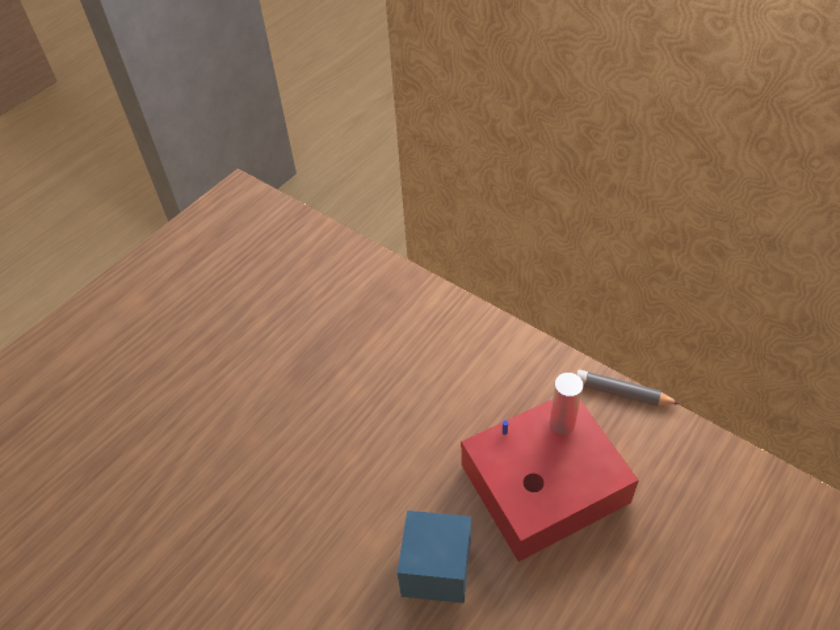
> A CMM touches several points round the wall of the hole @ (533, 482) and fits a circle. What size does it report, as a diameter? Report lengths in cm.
2.0
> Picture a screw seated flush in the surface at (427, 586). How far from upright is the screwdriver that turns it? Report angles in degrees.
90
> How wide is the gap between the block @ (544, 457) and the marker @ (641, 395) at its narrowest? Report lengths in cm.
3.5
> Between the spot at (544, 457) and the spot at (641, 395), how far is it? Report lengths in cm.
14.9
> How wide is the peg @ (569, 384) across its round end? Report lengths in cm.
2.6
